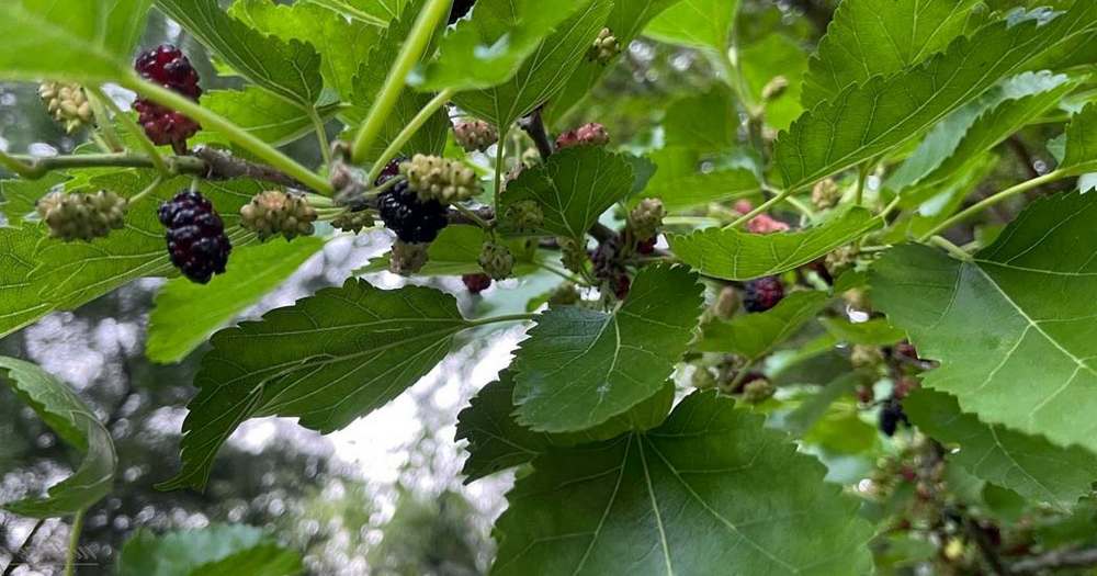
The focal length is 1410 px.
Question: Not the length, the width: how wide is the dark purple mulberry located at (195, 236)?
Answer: Approximately 0.014 m.

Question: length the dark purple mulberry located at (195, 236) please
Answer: I'd put the dark purple mulberry located at (195, 236) at 0.021 m.

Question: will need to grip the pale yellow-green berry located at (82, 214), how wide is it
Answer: 0.010 m

